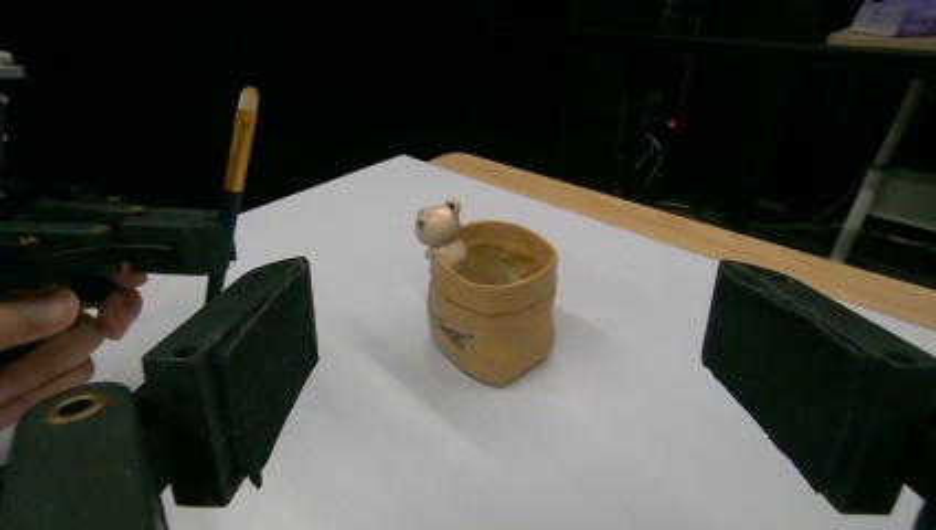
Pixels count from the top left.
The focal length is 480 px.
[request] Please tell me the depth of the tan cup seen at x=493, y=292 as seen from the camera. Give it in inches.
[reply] 10.0 inches.
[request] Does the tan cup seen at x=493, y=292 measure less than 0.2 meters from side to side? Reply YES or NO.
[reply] YES.
